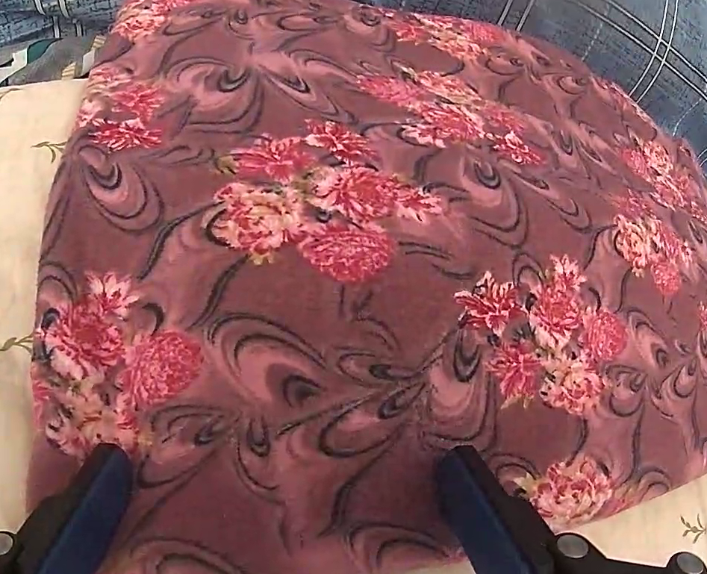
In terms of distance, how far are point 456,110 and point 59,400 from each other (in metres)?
0.189

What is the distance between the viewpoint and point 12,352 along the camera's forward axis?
0.354 ft

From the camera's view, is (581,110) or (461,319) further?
(581,110)

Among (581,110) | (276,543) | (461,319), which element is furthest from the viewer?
(581,110)

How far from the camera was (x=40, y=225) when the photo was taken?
128 mm

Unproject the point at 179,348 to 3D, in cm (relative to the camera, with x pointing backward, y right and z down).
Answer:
(-11.6, -4.6, 1.6)

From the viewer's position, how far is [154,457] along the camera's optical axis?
0.103 metres

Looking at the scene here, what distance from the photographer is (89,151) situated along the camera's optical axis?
0.137m

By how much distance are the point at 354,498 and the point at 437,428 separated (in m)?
0.031

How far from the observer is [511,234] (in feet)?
0.540

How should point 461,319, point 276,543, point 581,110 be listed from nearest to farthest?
1. point 276,543
2. point 461,319
3. point 581,110

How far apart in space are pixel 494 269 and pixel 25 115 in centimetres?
19.3

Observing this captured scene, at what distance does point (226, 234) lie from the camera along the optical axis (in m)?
0.133

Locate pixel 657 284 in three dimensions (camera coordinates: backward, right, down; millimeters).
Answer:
(-188, 147, -5)

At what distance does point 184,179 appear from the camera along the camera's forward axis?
0.140 meters

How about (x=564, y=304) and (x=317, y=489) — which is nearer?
(x=317, y=489)

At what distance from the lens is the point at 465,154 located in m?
0.179

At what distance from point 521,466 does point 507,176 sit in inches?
4.43

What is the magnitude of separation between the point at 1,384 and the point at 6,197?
0.071 meters

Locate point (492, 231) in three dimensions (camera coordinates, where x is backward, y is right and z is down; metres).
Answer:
(-0.162, 0.051, -0.020)

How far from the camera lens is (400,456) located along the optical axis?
0.120 m

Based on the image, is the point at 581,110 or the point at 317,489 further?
the point at 581,110

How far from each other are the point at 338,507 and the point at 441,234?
0.303ft
